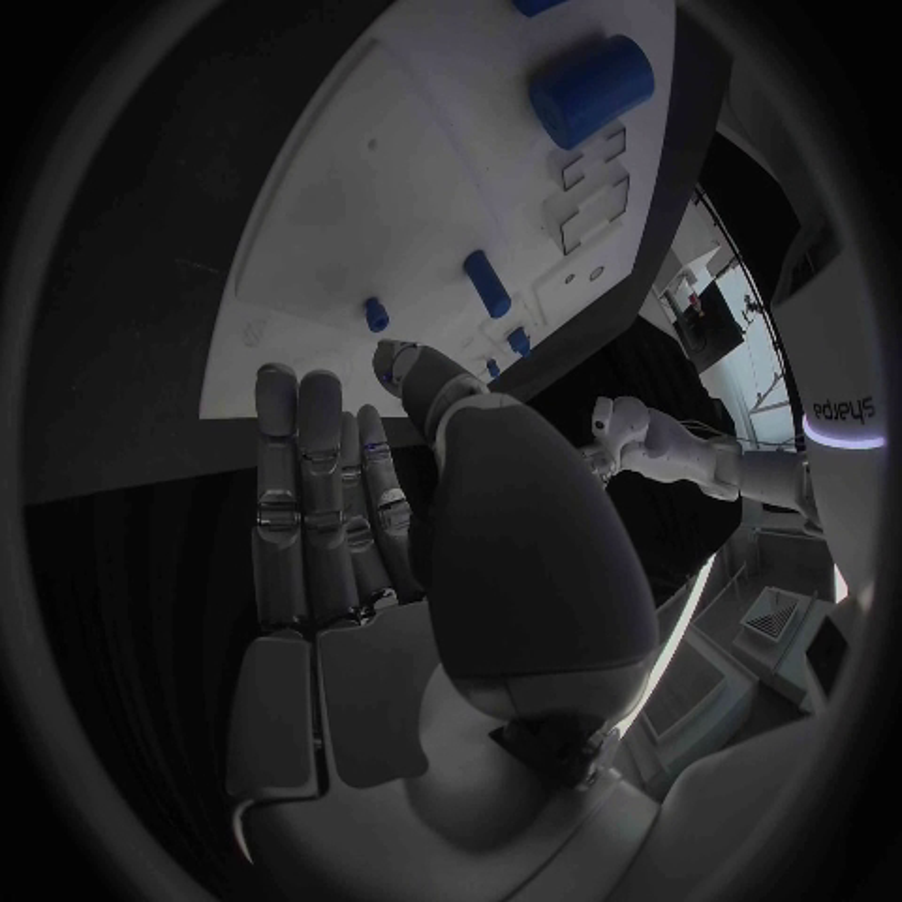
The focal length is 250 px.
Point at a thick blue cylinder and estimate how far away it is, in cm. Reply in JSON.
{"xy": [497, 299], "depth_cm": 14.4}
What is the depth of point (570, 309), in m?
0.31
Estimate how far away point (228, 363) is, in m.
0.12
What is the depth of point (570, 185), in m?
0.12
